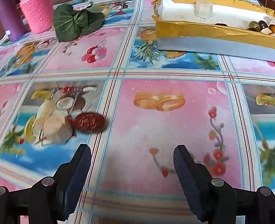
Input: For this image, determine the depth of the surface at 269,67.
Output: About 19.5 centimetres
Input: I need to know if the red date near 89,123 is closer than 30 centimetres to the camera. (yes/no)
Output: Yes
Input: Please tell me the depth of the gold-edged box near 233,43 as seen from the camera.
Output: About 19.4 centimetres
Input: Please tell me whether the pale chunk near 57,129 or the surface at 116,35 is farther from the camera.
Output: The surface at 116,35
Input: Estimate how far from the lens the surface at 200,185 is.
Output: About 7.6 centimetres
Input: When you look at this photo, can you tell me which of the two, the surface at 171,36 or the surface at 10,7, is positioned farther away from the camera that took it?
Output: The surface at 10,7
